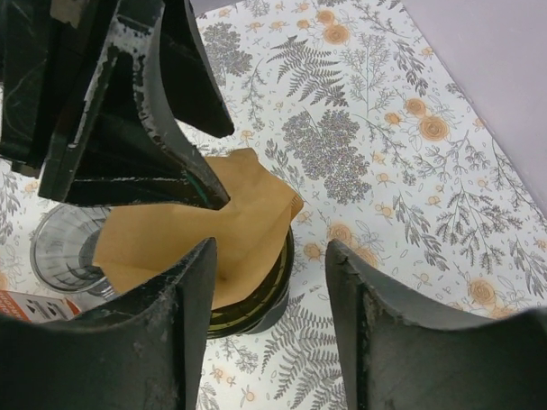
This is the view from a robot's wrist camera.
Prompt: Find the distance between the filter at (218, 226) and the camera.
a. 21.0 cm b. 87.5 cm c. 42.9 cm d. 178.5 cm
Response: a

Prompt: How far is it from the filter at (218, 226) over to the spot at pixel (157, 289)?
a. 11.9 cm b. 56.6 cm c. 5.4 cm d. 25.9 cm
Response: a

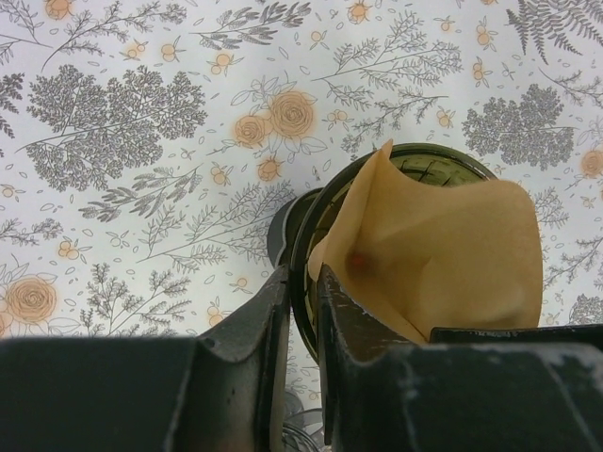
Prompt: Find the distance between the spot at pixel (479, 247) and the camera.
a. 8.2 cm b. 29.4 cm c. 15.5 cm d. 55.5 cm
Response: c

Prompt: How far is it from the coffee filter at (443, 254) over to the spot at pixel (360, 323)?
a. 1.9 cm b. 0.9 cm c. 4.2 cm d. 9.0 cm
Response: d

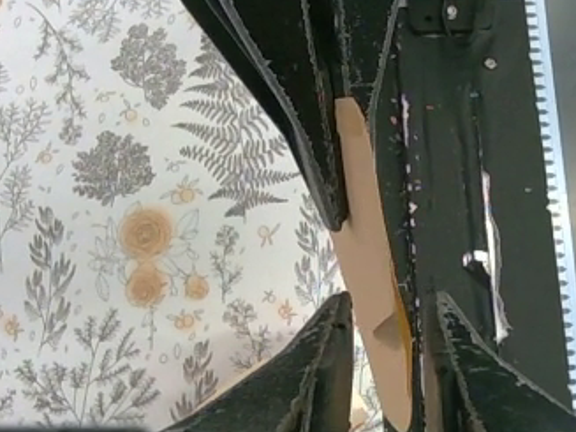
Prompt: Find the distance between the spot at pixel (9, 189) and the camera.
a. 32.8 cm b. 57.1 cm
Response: b

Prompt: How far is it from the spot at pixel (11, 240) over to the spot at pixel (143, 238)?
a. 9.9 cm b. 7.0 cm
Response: a

